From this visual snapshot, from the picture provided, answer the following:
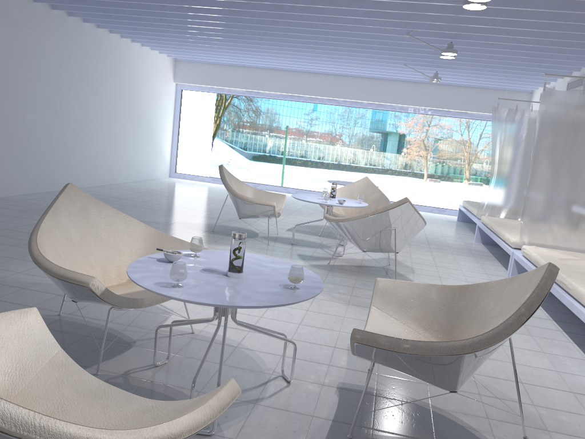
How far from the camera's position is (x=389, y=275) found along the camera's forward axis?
15.2 feet

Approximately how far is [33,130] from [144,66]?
3158 millimetres

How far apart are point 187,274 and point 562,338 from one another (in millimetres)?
2790

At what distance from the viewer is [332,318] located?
333 centimetres

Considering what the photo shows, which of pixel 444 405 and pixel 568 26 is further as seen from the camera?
pixel 568 26

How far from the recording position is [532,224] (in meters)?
4.84

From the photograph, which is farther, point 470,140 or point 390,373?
point 470,140

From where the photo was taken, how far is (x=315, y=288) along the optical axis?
82.0 inches

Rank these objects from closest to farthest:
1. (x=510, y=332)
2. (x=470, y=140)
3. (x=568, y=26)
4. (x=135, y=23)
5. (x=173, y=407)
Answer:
(x=173, y=407)
(x=510, y=332)
(x=568, y=26)
(x=135, y=23)
(x=470, y=140)

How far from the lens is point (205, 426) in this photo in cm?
121

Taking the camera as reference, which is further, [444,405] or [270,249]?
[270,249]

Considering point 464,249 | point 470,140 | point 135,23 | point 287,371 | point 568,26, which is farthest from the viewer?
point 470,140

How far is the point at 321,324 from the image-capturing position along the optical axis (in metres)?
3.20

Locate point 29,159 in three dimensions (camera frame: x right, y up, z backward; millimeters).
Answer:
(-3502, 795, -6744)

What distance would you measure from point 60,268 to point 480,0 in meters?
3.26

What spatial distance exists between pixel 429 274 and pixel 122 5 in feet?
15.8

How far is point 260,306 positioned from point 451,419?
108 centimetres

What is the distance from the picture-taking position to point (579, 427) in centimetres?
227

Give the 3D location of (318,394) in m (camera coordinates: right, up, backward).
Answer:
(0.12, -0.79, -2.31)

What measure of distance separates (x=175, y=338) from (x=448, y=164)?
9801mm

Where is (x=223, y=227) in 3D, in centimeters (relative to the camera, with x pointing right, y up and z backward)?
(-82, -10, -601)

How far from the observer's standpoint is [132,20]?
22.7ft

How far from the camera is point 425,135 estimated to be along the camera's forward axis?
11.4 m
